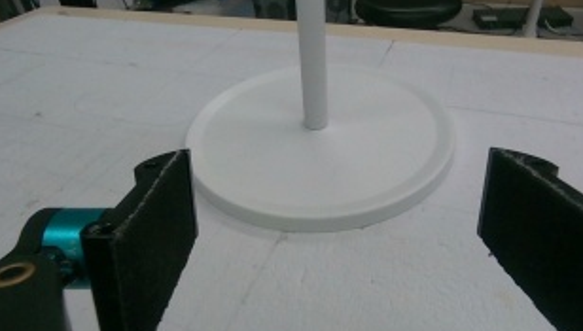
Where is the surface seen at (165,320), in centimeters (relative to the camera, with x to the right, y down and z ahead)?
(-6.5, 8.0, 21.3)

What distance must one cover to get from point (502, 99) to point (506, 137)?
0.059 metres

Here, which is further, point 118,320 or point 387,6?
point 387,6

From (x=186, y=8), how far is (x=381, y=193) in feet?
9.622

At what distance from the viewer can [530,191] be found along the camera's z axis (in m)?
0.084

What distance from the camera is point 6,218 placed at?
0.938 ft

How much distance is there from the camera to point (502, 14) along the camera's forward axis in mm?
2046

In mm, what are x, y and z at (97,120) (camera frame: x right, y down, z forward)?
(-181, -42, 383)

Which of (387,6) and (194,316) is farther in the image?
(387,6)

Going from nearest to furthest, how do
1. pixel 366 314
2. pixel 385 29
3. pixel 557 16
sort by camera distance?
pixel 366 314, pixel 385 29, pixel 557 16

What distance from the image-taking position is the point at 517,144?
300 millimetres

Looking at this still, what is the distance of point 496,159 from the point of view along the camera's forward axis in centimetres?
9.6

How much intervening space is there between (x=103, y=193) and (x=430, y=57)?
33.4 cm

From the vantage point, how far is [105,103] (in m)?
0.409

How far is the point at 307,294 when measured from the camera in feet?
0.717

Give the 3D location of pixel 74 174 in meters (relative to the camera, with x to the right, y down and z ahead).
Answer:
(-0.168, 0.007, 0.319)

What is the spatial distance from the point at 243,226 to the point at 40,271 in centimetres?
20.0

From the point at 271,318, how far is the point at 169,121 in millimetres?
221

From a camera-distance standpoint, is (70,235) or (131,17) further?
(131,17)

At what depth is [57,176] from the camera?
318 mm

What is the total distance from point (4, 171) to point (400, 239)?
31.0 centimetres

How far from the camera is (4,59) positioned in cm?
53.2

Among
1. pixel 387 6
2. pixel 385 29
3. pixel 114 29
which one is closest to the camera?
pixel 385 29
